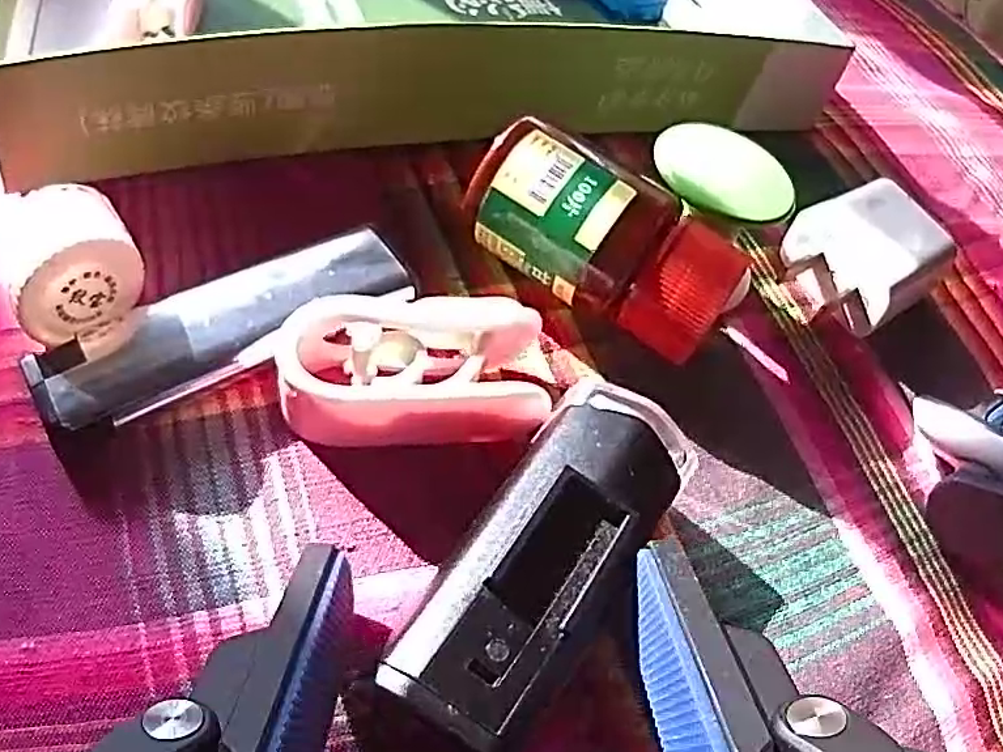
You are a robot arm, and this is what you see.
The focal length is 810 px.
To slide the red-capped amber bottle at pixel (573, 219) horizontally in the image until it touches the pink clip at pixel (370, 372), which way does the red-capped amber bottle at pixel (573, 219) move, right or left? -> Left
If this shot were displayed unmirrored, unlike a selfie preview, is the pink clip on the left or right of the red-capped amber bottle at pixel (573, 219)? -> Left
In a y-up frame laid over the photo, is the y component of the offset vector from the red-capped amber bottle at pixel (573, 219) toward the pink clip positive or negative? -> Negative
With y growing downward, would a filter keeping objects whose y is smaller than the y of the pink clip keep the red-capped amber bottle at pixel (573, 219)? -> Yes
